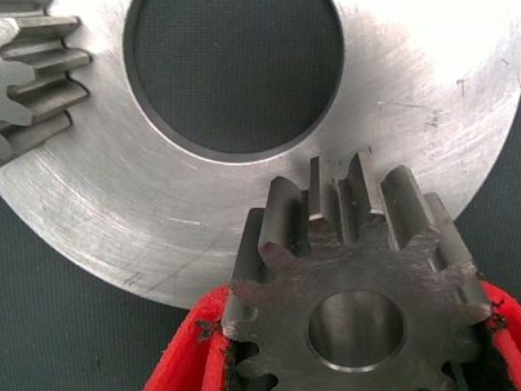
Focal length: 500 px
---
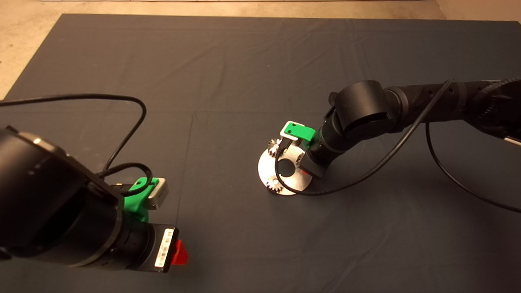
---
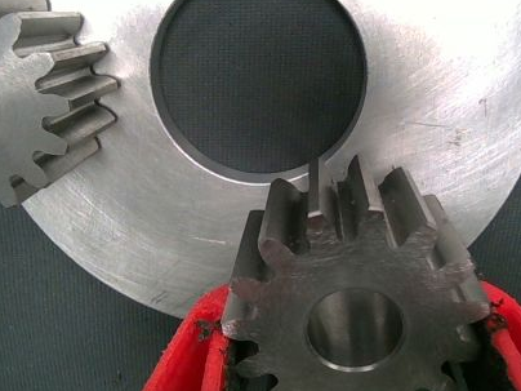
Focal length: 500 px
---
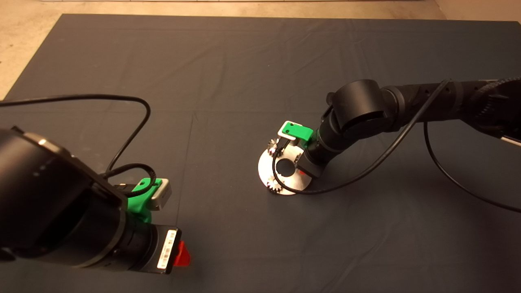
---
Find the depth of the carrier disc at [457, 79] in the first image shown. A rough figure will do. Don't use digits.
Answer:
twelve centimetres
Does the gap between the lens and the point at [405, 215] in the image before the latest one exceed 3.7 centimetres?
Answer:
yep
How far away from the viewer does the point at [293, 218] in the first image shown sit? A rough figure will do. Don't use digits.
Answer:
eight centimetres
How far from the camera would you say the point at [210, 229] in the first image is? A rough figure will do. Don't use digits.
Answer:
thirteen centimetres
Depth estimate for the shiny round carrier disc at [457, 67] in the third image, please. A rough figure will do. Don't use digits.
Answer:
eleven centimetres
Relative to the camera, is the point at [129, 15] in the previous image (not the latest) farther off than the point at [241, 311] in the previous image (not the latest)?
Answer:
yep
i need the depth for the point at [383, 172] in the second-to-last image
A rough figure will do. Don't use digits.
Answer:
twelve centimetres
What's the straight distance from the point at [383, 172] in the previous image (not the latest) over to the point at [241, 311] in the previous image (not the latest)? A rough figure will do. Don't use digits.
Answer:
six centimetres
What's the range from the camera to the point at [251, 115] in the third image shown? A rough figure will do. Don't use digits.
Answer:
thirteen centimetres
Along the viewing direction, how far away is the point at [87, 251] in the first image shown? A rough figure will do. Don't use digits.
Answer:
fourteen centimetres
